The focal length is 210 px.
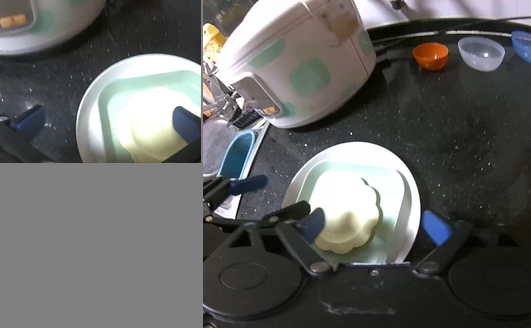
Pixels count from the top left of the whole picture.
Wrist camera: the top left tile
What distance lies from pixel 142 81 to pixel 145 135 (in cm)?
6.5

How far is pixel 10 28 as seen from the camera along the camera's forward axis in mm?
210

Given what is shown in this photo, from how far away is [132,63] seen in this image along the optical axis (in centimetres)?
24.9

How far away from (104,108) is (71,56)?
3.81 inches

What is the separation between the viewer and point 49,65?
276mm

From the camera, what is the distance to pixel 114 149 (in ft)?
0.656

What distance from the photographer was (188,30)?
313 millimetres

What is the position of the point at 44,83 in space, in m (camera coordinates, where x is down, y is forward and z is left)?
(0.004, 0.259, 0.072)

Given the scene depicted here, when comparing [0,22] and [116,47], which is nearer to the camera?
[0,22]

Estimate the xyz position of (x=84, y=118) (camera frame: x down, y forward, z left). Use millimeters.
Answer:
(38, 213, 17)

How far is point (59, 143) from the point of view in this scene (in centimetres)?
21.5

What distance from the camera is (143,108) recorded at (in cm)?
22.8

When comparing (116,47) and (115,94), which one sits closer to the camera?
(115,94)

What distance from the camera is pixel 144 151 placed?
0.659 ft

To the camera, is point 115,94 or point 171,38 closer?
point 115,94

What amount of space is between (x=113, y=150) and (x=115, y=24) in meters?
0.200
